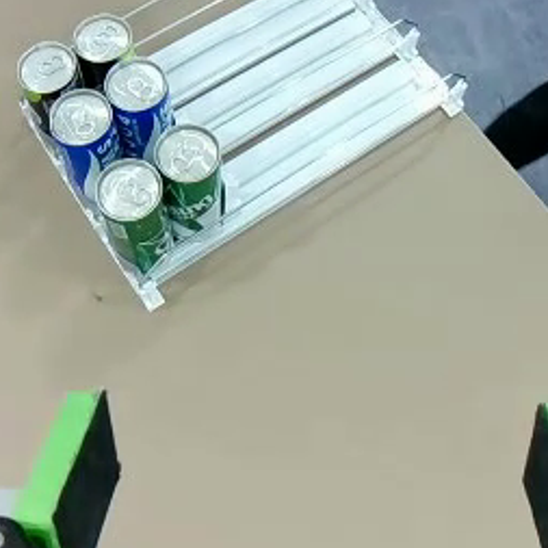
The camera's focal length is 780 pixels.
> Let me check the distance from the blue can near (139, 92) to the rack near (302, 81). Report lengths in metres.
My estimate is 0.22 metres.
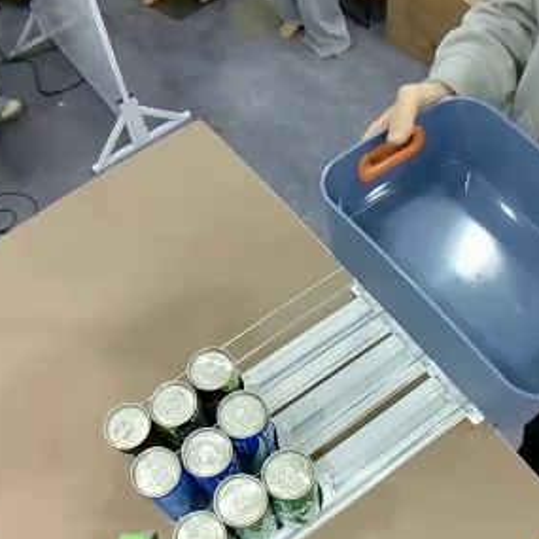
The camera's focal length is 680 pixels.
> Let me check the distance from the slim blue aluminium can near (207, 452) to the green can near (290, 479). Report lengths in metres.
My estimate is 0.09 metres.
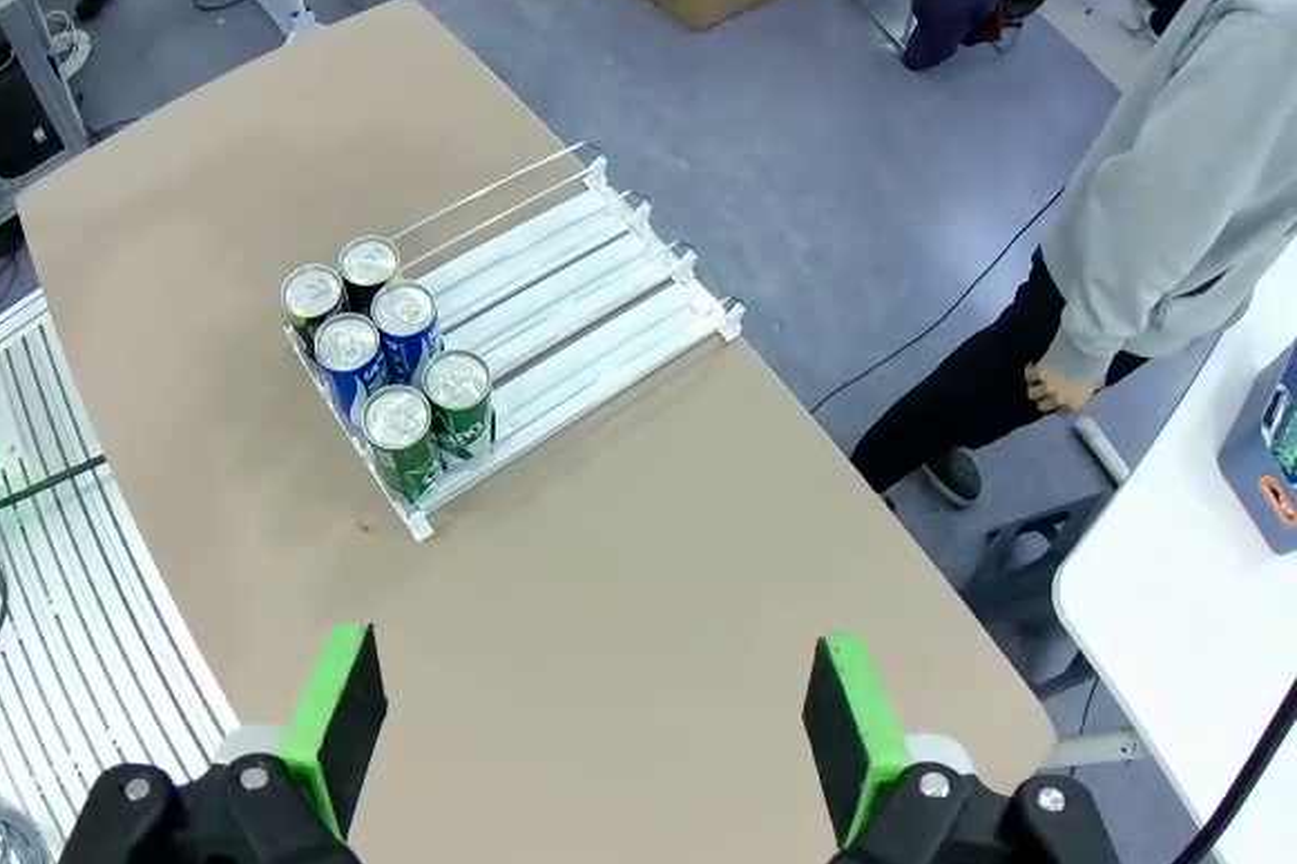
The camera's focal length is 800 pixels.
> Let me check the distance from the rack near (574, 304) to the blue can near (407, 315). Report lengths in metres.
My estimate is 0.22 metres.
